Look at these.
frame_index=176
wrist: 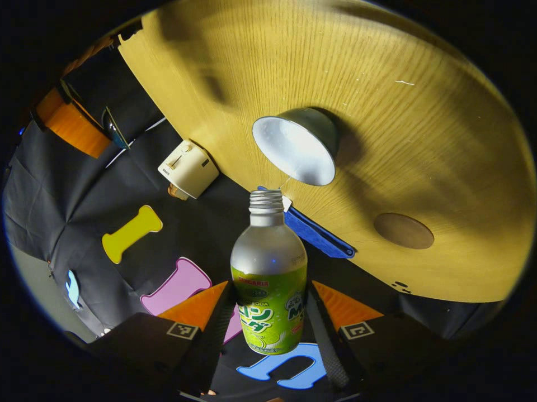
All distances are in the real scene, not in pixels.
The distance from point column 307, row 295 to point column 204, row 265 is 19.9 inches.
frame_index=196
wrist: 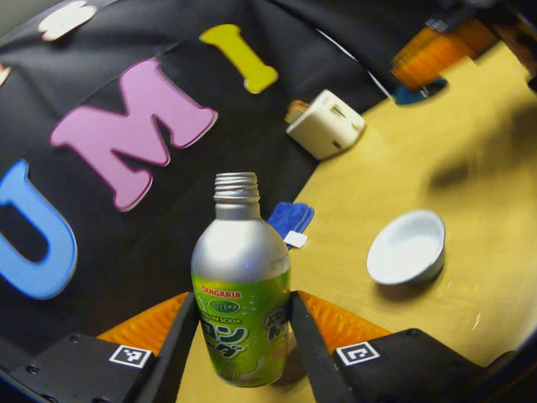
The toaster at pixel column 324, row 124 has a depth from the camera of 23.5 inches.
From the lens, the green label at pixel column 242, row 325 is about 4.4 inches away.
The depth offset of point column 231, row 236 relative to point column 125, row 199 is -13.7 inches.
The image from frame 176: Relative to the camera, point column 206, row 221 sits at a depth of 23.0 inches.
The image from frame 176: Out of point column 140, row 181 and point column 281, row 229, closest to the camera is point column 281, row 229.
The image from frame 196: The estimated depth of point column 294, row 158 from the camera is 27.1 inches.
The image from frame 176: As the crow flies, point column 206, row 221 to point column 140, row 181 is 11.8 inches.
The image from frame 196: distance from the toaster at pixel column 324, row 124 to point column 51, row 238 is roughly 30.7 inches
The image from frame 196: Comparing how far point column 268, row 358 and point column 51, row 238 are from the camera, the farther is point column 51, row 238.
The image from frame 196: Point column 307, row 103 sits 25.7 inches from the camera.
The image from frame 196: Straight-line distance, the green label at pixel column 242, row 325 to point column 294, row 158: 24.6 inches.
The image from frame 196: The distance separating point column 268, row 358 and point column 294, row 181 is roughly 23.3 inches.
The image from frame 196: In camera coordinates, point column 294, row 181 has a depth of 26.8 inches.
